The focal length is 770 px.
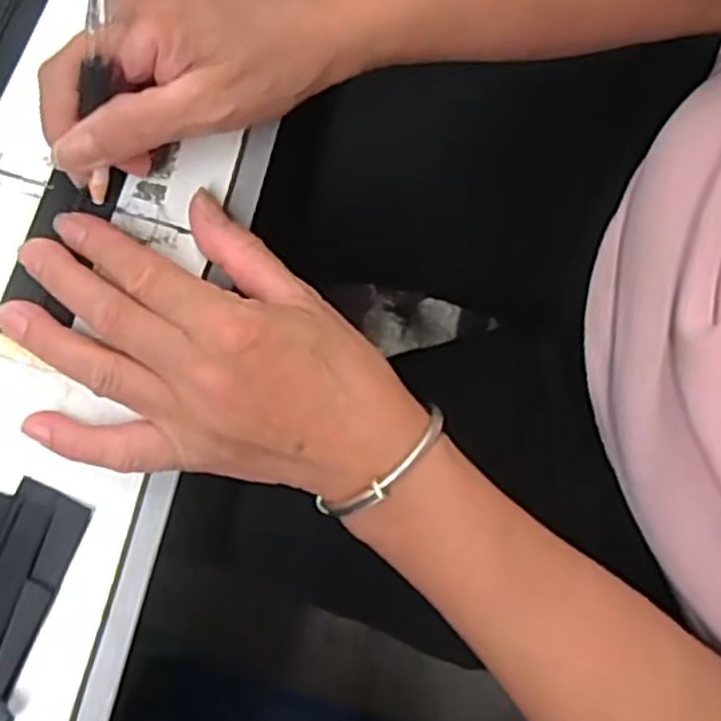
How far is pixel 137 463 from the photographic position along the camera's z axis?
29.6cm

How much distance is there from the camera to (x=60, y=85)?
25.6 centimetres

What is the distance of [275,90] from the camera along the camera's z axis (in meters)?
0.283

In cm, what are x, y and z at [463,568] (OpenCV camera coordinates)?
(3.6, 7.7, 32.9)

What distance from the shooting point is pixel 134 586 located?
313 millimetres

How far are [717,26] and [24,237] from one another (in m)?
0.346

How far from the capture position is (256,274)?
12.16 inches

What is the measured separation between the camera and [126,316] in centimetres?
28.4

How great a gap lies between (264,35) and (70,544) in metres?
0.209

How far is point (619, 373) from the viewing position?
0.398m

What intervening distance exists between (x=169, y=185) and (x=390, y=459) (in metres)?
0.144

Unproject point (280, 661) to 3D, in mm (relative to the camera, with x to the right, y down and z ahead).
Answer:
(-106, 351, 995)

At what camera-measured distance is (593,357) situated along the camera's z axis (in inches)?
16.42

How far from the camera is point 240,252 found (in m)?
0.309

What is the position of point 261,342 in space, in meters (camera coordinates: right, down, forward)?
(-0.038, -0.008, 0.285)
